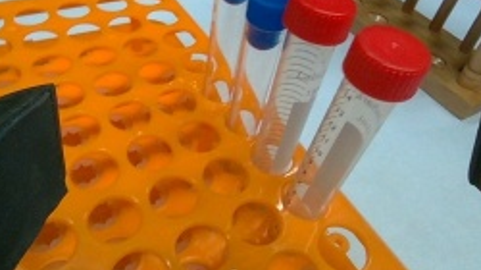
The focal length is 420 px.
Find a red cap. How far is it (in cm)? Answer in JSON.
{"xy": [387, 62], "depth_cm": 10.6}
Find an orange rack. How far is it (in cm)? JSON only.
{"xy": [168, 240], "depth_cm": 14.2}
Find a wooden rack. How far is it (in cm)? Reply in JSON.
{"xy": [466, 72], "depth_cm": 28.9}
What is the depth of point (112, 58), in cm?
21.2
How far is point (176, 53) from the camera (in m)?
0.219
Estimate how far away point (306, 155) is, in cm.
14.3
